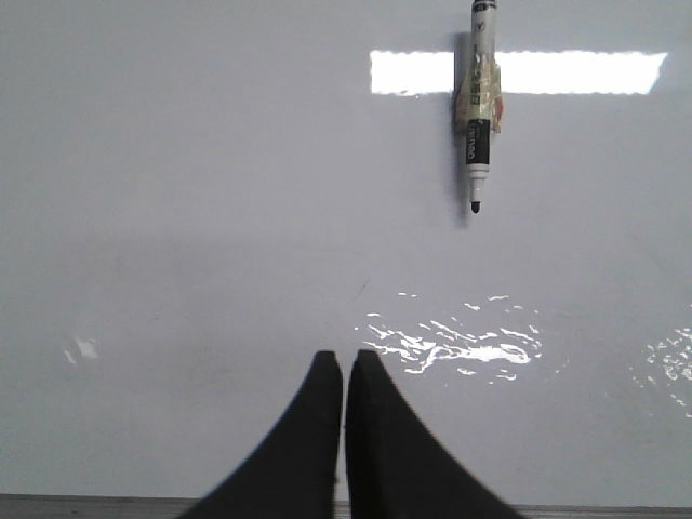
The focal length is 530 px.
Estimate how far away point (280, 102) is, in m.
0.339
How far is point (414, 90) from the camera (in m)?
0.345
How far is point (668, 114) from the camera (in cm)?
35.1
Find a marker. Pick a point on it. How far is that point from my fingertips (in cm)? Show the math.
Where the fingertips would meet: pixel (344, 389), depth ~ 11.6 cm
Marker: pixel (479, 108), depth ~ 31.9 cm
Ahead = object depth - fingertip depth = 31.9 - 11.6 = 20.3 cm
Right of the fingertips ~ 8.0 cm
Down from the fingertips ~ -11.0 cm
Straight-line distance = sqrt(ahead**2 + right**2 + down**2) = sqrt(20.3**2 + 8.0**2 + (-11.0)**2) = 24.4 cm
